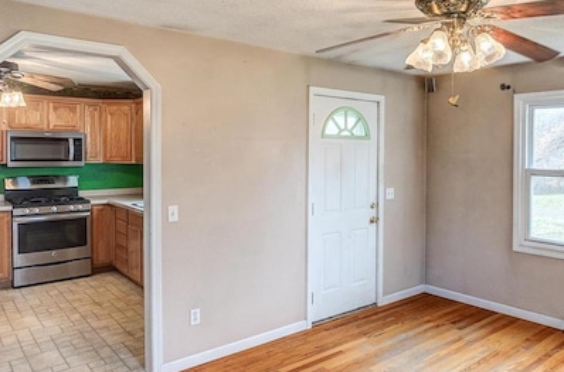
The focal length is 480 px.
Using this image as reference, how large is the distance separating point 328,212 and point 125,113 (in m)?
3.51

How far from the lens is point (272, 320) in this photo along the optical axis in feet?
13.0

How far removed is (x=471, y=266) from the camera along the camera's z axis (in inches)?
182

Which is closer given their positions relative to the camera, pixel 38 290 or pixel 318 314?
pixel 318 314

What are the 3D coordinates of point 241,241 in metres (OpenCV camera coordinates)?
(-0.30, 0.43, 3.76)

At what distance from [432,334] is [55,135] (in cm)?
484

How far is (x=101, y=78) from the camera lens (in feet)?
17.3

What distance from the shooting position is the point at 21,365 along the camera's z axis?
365 cm

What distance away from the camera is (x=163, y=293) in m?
3.41

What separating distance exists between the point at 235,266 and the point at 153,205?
815 millimetres

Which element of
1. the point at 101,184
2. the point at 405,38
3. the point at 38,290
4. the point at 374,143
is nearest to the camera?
the point at 405,38

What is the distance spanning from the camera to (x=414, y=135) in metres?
4.92

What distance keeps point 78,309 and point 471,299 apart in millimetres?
3902

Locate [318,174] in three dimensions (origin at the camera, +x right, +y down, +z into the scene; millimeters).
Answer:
(334, -99, 4232)

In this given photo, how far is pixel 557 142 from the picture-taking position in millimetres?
3923

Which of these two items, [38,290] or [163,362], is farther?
[38,290]

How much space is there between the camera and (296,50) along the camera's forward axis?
382 centimetres

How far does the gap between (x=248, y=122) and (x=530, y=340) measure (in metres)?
2.91

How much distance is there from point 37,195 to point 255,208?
3626 millimetres

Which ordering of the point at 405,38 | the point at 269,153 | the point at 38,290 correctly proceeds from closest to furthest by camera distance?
the point at 405,38
the point at 269,153
the point at 38,290

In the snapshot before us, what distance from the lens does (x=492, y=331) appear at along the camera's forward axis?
153 inches

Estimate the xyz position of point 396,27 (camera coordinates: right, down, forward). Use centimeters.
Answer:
(77, -106, 314)

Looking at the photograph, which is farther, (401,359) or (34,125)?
(34,125)
